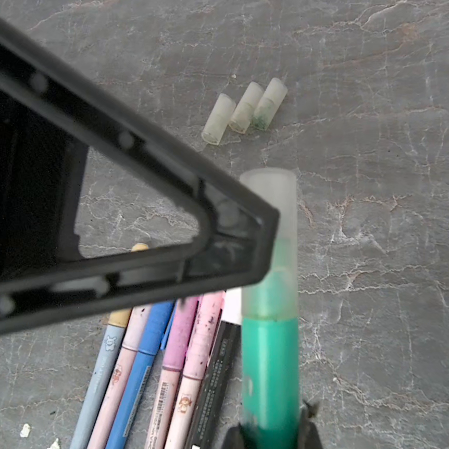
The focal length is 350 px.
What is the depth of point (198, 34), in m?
0.34
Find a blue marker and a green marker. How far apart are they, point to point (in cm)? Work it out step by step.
Blue marker: at (139, 366), depth ≈ 23.5 cm
Green marker: at (272, 403), depth ≈ 8.5 cm
Offset across the image ≈ 9.5 cm
Depth offset = 23.5 - 8.5 = 15.0 cm
Total distance = √(offset across the image² + depth offset²) = √(9.5² + 15.0²) = 17.8 cm
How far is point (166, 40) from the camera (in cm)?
34.6
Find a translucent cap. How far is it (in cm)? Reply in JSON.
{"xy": [272, 297], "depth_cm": 8.7}
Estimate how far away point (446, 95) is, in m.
0.24
